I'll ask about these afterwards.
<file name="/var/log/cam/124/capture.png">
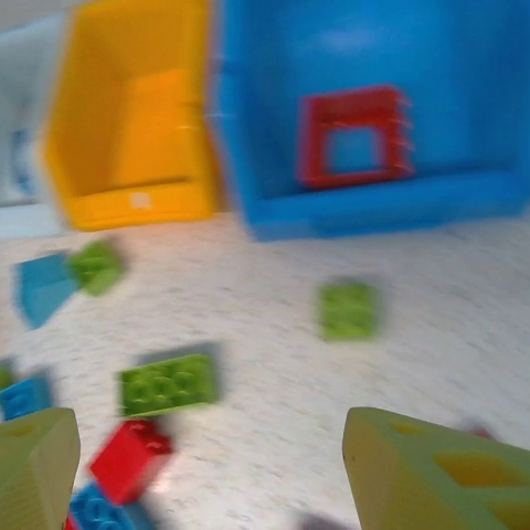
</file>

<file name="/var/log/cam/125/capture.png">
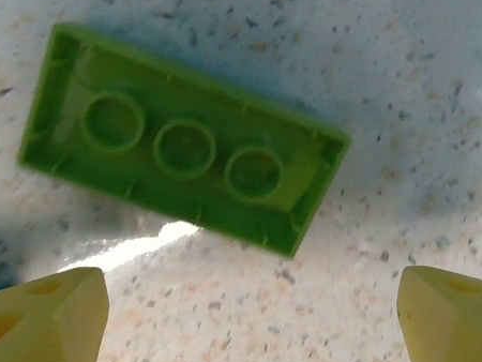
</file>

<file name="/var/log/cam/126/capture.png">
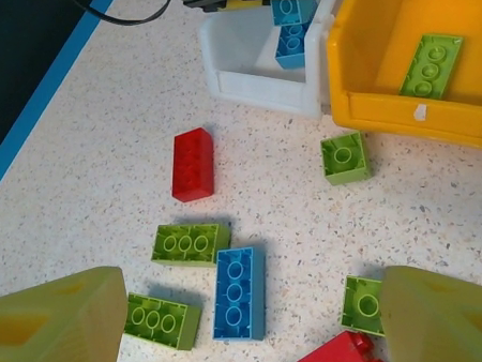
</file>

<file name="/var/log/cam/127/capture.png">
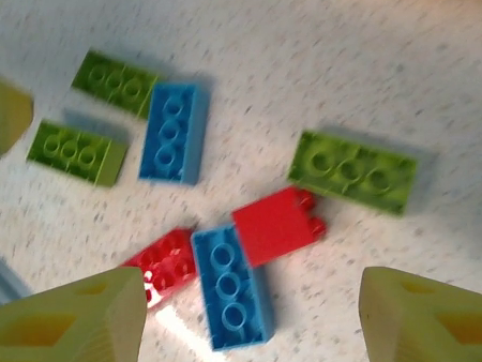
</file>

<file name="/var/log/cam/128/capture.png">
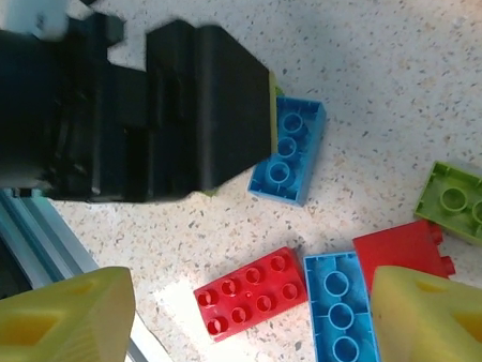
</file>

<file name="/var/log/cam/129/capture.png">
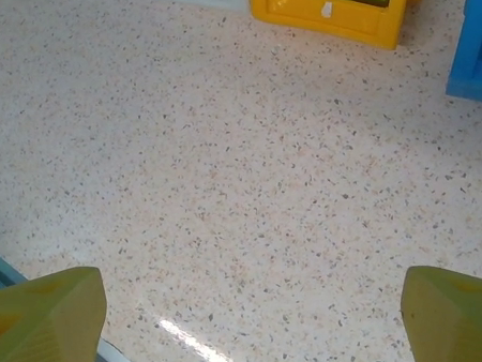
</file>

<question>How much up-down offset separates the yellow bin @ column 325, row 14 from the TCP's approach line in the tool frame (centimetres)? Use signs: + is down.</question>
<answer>-1.4</answer>
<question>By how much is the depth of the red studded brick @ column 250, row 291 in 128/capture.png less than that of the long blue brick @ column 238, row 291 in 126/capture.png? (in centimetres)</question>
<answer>7.5</answer>
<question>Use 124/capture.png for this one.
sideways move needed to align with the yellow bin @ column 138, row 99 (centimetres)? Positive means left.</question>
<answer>6.3</answer>
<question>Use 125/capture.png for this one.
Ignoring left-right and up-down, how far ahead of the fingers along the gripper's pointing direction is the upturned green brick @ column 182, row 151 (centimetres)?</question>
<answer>1.3</answer>
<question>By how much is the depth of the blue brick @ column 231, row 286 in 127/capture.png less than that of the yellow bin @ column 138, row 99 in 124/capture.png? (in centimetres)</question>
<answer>16.1</answer>
